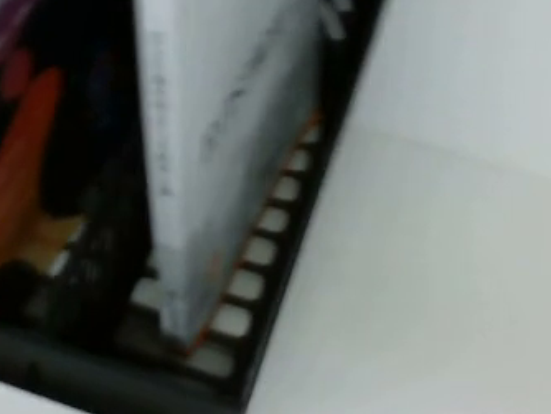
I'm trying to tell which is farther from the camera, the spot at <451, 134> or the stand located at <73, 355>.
That would be the spot at <451, 134>.

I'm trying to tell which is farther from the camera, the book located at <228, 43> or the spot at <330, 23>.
That would be the spot at <330, 23>.

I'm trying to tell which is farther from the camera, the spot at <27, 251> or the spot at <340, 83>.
That would be the spot at <340, 83>.

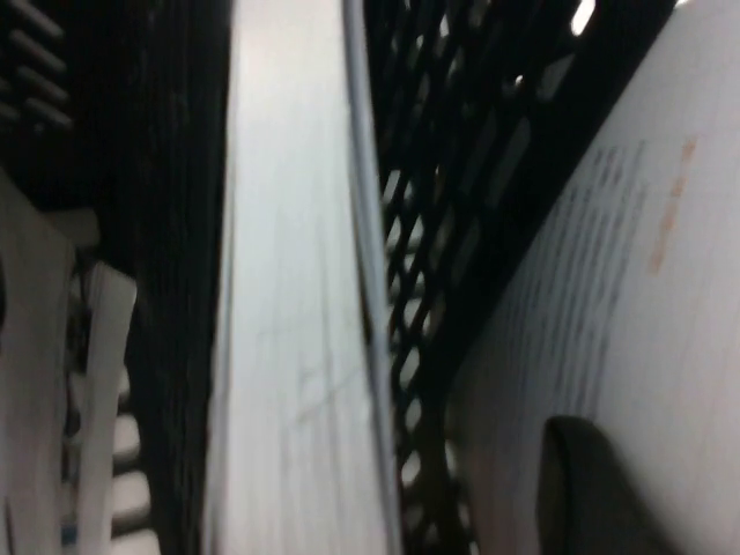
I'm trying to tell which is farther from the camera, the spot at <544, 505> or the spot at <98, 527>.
That would be the spot at <98, 527>.

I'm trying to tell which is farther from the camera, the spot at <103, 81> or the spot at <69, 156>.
That would be the spot at <69, 156>.

